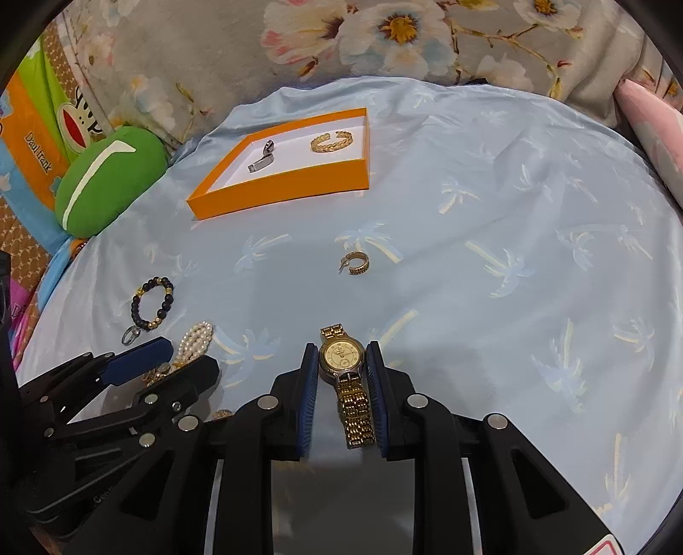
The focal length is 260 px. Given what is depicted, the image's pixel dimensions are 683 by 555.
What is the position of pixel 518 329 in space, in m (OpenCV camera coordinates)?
(0.096, 0.023, 0.121)

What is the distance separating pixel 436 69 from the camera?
0.362 meters

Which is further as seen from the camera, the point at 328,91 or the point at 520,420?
the point at 328,91

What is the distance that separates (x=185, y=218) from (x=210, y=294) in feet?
0.578

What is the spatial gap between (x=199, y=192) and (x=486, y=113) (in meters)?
0.414

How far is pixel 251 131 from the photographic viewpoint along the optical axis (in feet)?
1.402

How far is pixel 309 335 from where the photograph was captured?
148 mm

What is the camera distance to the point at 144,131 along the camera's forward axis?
46.2 centimetres

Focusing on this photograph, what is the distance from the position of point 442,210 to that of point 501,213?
0.163 feet

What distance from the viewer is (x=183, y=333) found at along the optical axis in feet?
0.551

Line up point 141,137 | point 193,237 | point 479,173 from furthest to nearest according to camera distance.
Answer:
point 141,137 → point 193,237 → point 479,173

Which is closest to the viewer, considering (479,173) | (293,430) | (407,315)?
(293,430)

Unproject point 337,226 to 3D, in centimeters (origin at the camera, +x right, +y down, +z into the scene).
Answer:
(-0.5, -4.9, 20.8)

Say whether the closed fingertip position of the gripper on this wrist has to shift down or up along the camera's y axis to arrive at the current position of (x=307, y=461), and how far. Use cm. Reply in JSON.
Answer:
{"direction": "down", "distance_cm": 4.4}

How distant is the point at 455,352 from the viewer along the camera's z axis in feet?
0.404

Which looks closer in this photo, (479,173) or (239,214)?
(479,173)

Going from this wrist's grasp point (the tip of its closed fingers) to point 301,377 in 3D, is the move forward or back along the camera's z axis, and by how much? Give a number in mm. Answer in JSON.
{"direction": "back", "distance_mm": 34}

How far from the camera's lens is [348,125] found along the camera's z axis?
0.358 meters

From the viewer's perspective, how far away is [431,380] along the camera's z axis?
0.117 m

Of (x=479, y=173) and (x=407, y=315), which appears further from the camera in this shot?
(x=479, y=173)

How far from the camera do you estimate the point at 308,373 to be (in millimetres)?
99

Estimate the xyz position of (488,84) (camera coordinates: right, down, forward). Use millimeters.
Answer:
(294, -411, 355)

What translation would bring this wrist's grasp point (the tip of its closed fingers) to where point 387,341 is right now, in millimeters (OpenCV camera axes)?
(22, -8, 7)

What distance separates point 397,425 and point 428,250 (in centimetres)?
12.7

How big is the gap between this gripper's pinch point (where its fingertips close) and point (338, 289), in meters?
0.051

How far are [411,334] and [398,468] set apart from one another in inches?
2.72

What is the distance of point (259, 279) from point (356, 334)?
8.8 centimetres
